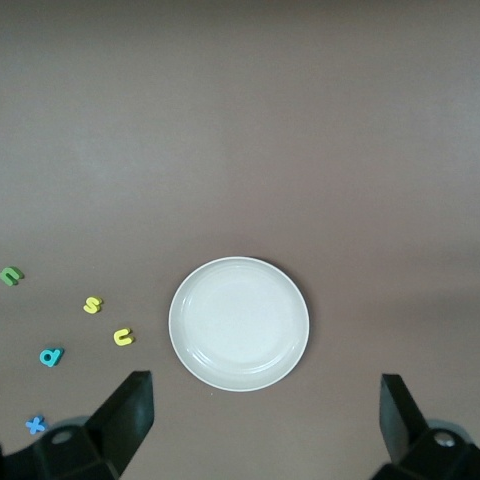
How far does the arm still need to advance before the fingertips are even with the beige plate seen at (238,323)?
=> 390 mm.
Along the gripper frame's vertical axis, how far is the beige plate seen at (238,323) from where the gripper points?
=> 105 mm down.
